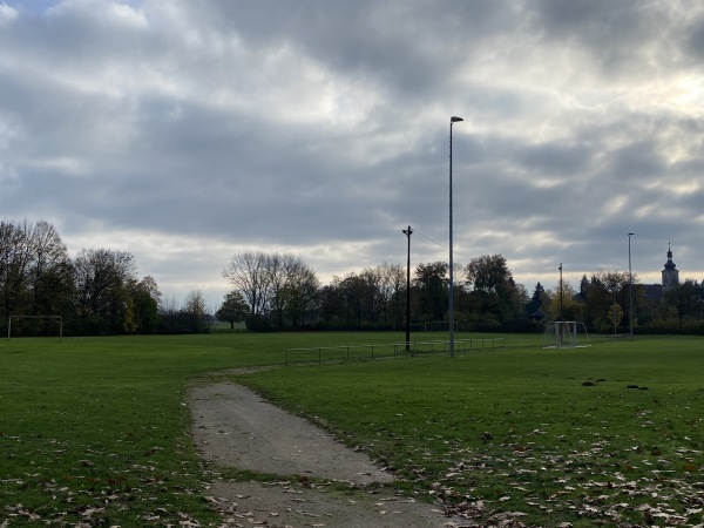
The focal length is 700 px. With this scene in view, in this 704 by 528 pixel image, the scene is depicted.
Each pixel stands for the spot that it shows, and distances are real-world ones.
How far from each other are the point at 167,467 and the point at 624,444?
8.23m

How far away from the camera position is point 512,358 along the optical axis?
47.9m

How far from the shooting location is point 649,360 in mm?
42156

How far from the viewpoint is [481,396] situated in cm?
2202

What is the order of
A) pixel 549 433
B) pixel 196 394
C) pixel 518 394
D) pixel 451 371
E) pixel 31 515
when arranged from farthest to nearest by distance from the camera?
pixel 451 371
pixel 196 394
pixel 518 394
pixel 549 433
pixel 31 515

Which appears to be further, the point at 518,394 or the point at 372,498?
the point at 518,394

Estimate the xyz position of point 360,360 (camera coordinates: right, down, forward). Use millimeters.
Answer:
(604, 6644, 48094)

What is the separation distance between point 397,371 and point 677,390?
16.5 m

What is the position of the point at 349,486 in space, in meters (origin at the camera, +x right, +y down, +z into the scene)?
(-0.04, 3.35, 10.57)

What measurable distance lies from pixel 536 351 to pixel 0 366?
40.4 metres

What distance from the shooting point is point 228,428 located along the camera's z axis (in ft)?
56.4

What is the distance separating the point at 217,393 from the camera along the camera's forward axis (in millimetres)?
26734

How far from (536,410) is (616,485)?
8501 millimetres

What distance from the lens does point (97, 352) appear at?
5641cm

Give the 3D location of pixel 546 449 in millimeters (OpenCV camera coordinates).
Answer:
(3525, 3376, 12719)

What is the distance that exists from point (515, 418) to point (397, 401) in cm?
499

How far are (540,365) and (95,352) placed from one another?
3555 cm

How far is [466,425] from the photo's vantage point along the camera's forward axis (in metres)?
16.1

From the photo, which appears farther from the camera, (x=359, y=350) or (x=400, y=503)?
(x=359, y=350)

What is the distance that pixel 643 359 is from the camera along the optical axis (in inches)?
1708

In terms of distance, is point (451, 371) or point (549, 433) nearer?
point (549, 433)

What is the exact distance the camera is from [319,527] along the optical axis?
26.9ft

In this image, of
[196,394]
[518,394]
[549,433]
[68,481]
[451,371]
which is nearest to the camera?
[68,481]
